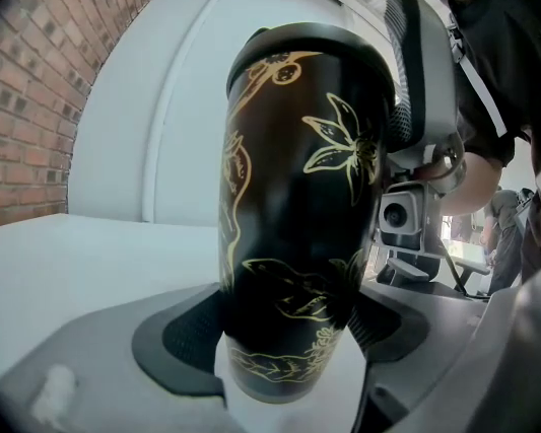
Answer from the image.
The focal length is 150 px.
<question>Can you tell how far the bottle at column 300, row 188 is from the camera? (Unit: millimeters)
If it isn't there, say "null".</question>
<answer>About 58 mm.</answer>
<question>From where this photo was taken, how far away is the spot at pixel column 283, row 221? (Unit: millimeters)</question>
<answer>About 61 mm.</answer>
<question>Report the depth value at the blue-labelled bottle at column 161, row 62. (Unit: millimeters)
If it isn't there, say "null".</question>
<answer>null</answer>
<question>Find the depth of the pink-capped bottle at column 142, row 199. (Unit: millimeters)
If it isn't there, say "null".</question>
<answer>null</answer>
